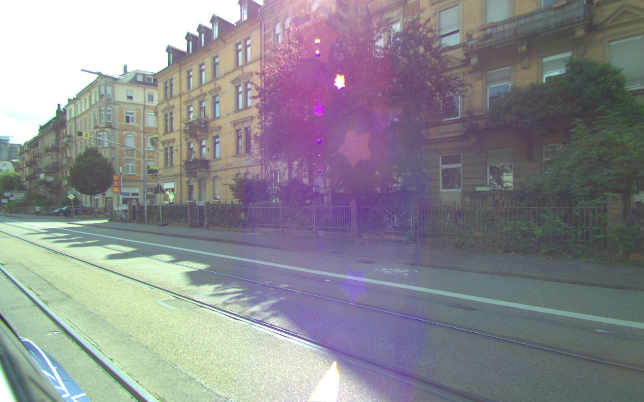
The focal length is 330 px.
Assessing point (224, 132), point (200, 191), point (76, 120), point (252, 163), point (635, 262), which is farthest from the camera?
point (76, 120)

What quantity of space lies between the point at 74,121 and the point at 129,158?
18.2 meters

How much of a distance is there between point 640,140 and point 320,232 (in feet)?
34.1

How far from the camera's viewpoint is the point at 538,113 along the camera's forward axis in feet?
40.8

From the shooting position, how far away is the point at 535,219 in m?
10.3

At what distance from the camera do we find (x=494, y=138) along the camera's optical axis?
15162mm

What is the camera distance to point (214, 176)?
3009cm

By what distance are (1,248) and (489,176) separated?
20.0 m

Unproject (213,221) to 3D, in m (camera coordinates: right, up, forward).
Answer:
(-5.86, -1.18, 18.95)

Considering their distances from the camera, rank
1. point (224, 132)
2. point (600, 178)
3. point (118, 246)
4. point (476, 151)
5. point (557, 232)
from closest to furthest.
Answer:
point (557, 232) < point (600, 178) < point (118, 246) < point (476, 151) < point (224, 132)

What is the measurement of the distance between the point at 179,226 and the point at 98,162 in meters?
30.5

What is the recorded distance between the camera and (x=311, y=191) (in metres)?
15.3

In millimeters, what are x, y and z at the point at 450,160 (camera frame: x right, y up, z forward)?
(7881, 2270, 19665)

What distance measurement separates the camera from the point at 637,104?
35.9ft

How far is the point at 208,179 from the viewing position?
30770mm

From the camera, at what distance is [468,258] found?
27.9 feet

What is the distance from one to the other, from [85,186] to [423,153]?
46593 mm

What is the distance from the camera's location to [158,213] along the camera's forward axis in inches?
984

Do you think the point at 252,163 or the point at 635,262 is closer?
the point at 635,262

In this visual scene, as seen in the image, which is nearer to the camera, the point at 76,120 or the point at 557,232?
the point at 557,232

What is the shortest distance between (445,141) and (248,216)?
34.7ft

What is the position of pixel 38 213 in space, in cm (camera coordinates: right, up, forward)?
(-3639, -176, 4378)

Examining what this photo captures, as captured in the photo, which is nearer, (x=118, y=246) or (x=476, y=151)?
(x=118, y=246)
